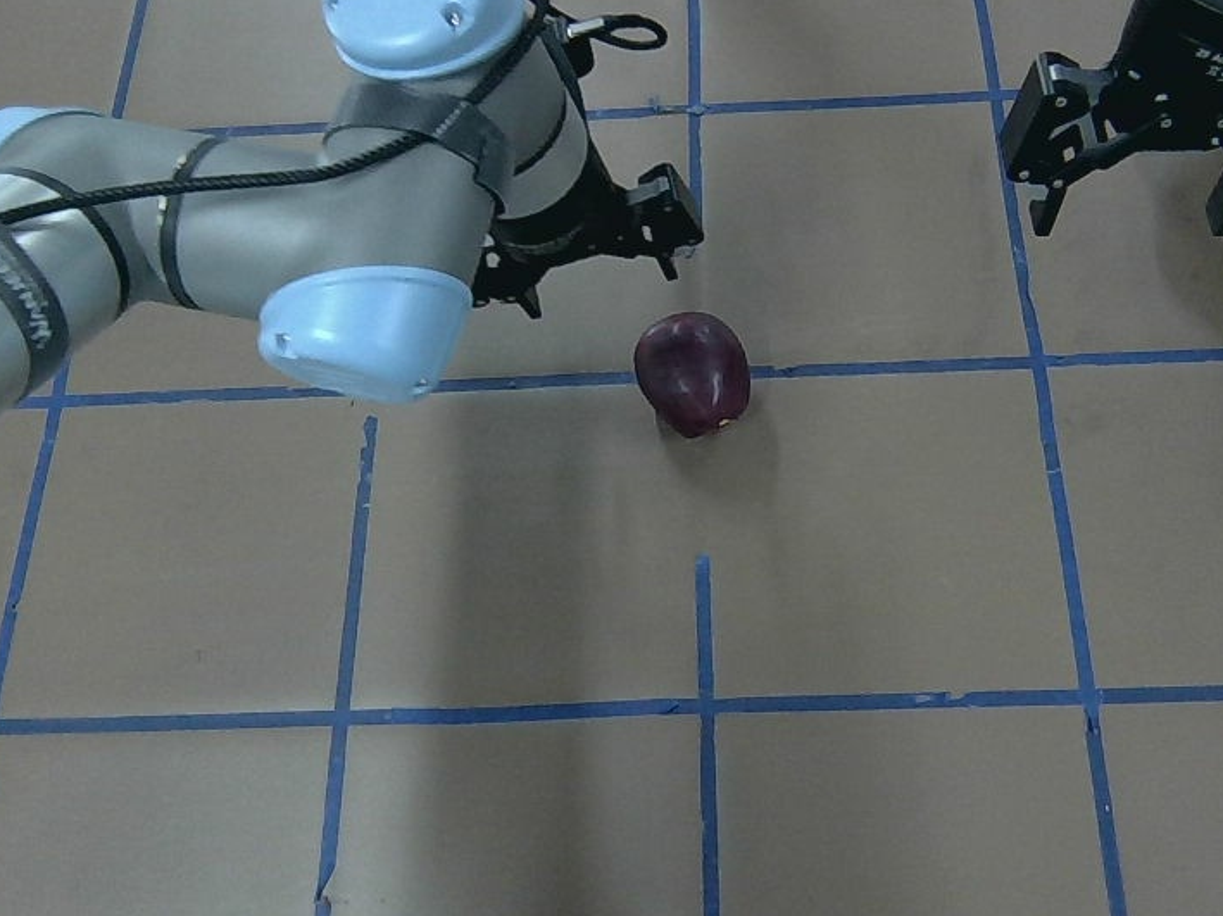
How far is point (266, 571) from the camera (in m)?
0.838
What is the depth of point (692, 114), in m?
0.984
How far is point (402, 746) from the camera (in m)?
0.786
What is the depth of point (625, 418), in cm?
87.1
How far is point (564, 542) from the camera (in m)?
0.836
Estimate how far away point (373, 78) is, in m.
0.490
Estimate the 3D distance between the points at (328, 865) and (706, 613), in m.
0.286
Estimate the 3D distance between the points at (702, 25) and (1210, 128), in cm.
55.8
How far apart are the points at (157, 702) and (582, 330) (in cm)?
38.8
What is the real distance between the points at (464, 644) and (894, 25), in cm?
60.7
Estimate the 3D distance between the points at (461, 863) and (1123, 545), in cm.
48.2
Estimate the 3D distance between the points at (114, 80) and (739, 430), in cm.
62.8
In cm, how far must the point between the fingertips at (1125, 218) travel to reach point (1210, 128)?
8.9
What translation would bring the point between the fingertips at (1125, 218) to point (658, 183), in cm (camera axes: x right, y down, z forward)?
-24.4, -2.7, 5.2
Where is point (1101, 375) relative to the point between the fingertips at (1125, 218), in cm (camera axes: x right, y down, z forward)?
7.3, 7.8, 24.0
